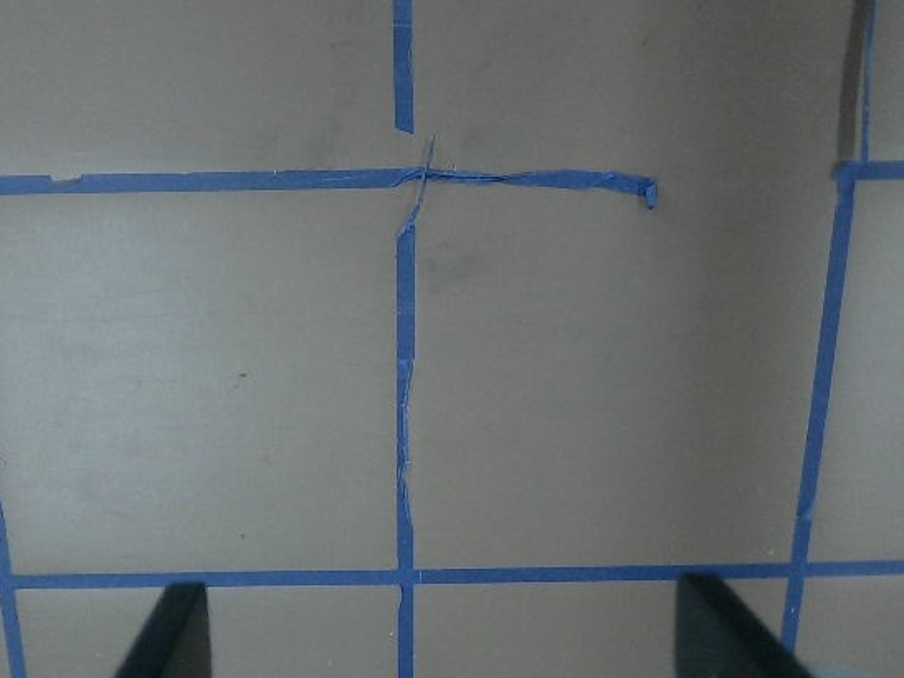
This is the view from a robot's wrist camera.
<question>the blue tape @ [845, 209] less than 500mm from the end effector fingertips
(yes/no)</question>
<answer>yes</answer>
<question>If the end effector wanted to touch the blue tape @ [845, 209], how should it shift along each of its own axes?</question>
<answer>right by 237mm / up by 90mm / forward by 267mm</answer>
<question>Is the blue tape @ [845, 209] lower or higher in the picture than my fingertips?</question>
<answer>higher</answer>
